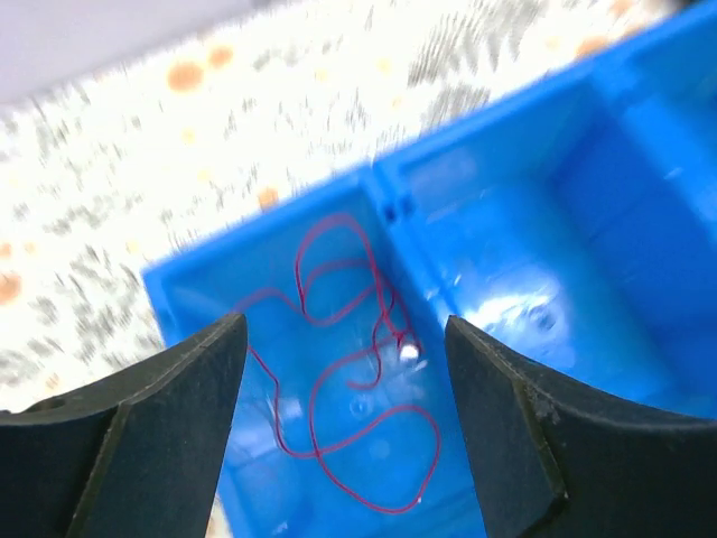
If the gripper were to line up with the blue bin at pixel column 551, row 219, would it shift left or right?
1: right
2: left
1
If the hand keeps moving straight where it points, how far until the fingertips are level with the blue bin?
1: 12 cm
2: 18 cm
3: 38 cm
4: 26 cm
2
